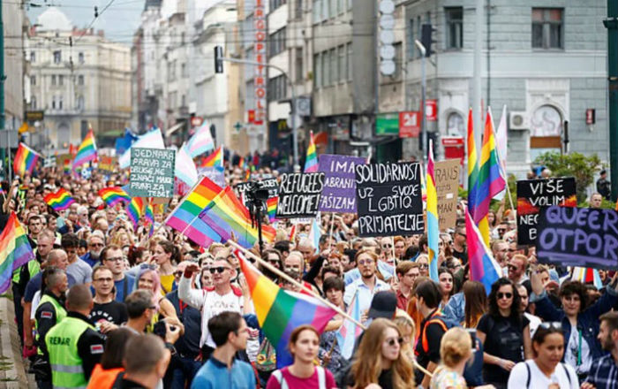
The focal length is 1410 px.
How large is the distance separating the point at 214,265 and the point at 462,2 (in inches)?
1286

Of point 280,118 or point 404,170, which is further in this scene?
point 280,118

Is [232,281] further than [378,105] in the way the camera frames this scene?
No

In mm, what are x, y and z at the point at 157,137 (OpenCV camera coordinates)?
(-2700, -1015, 25203)

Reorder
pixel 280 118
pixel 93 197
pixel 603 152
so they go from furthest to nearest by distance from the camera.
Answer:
pixel 280 118 > pixel 603 152 > pixel 93 197

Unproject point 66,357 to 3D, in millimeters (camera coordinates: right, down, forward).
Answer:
(-1507, 1013, 8789)

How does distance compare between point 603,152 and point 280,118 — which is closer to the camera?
point 603,152

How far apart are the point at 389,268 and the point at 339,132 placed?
134 ft

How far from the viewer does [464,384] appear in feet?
26.1

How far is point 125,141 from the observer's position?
40.5 metres

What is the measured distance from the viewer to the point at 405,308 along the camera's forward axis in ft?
37.9

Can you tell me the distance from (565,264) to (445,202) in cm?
649

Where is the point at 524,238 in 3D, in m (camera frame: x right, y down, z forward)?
(1.99, 0.40, 13.02)

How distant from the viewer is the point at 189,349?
1066 cm

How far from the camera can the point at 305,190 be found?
16047 millimetres

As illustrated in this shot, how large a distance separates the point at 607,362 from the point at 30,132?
6549cm

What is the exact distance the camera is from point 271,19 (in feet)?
232

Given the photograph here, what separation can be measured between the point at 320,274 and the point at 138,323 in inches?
124

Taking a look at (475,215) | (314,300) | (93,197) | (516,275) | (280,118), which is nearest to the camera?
(314,300)

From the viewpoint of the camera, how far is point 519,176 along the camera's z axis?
41938mm

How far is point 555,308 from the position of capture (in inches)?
416

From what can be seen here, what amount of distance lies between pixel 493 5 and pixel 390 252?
27827mm

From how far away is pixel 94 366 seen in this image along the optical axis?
8.78 meters
